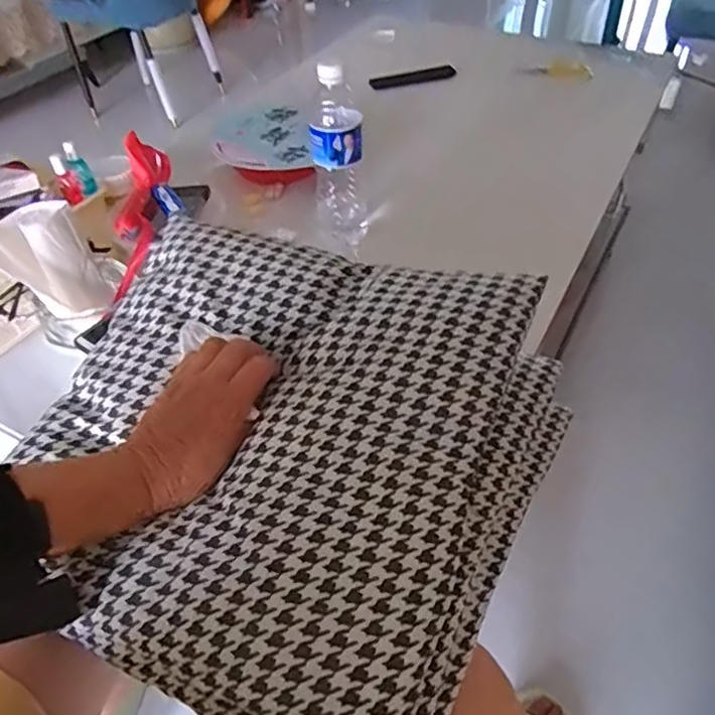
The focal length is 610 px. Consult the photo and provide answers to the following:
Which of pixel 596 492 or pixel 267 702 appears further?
pixel 596 492

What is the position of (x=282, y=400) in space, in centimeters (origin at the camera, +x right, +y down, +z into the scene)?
(-5.5, 3.1, 44.6)

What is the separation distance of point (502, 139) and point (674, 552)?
2.826 ft

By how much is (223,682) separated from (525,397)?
29.9 cm

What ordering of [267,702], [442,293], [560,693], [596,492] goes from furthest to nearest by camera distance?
[596,492] → [560,693] → [442,293] → [267,702]

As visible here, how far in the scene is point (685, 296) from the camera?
2.043m

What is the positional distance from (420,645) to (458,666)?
0.108 meters

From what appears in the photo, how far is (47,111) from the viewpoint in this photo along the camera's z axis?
7.751ft

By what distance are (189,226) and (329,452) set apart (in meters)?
0.270

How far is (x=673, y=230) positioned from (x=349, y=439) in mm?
2108

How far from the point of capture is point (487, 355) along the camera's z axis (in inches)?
17.07

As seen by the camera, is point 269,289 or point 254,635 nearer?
point 254,635

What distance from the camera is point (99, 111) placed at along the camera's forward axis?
2408 mm

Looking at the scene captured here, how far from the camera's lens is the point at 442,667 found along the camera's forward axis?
0.383 m

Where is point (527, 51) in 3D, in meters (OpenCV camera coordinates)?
(0.341, -0.615, 1.222)

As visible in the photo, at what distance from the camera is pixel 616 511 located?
1.171 m

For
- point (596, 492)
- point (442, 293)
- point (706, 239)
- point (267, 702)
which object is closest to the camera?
point (267, 702)

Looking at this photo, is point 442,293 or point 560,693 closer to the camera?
point 442,293

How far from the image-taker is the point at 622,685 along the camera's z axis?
0.901m

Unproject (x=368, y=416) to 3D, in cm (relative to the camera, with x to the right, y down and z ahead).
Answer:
(0.7, 4.0, 41.1)

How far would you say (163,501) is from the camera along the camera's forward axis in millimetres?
414

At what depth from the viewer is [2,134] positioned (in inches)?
89.99

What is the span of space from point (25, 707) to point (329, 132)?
24.32 inches
